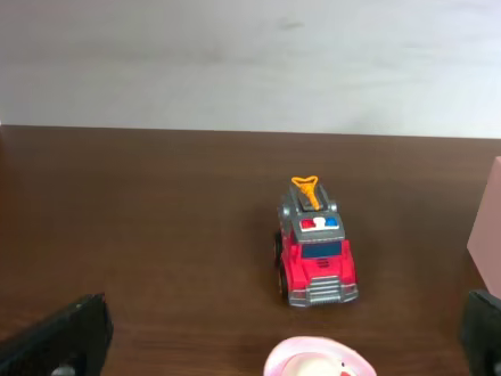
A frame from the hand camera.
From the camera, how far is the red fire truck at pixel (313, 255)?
297 millimetres

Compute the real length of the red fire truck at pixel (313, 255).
112 millimetres

